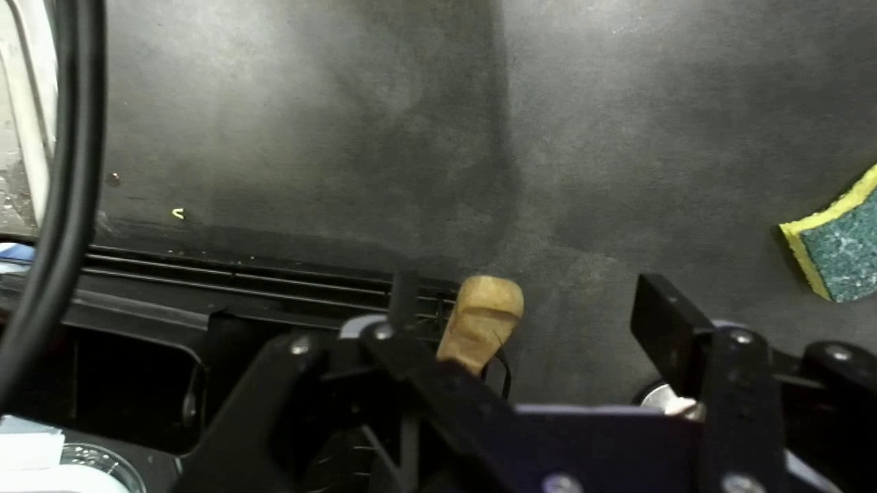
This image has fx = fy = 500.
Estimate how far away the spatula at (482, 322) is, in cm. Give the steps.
Physical size ≈ 2.8 cm
Endpoints: (452, 309), (511, 336)
Size in the image = sqrt((511 - 452)^2 + (336 - 309)^2) = 65 px
Depth = focal length * physical size / size in the image = 500 * 2.8 / 65 = 21.5 cm
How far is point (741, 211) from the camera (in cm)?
37.1
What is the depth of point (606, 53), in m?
0.336
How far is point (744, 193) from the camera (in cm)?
36.6
